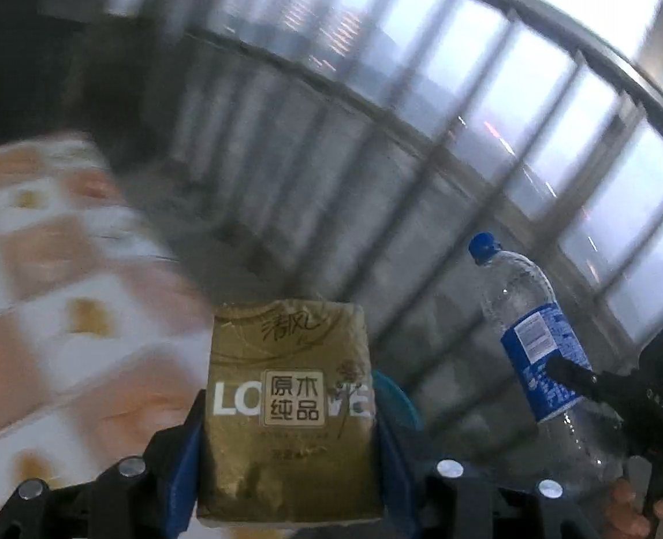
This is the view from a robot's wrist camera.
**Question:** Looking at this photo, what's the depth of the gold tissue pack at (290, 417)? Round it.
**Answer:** 4 inches

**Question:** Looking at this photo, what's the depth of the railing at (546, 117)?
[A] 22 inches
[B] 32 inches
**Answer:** A

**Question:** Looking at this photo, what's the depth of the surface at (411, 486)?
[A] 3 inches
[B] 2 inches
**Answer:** A

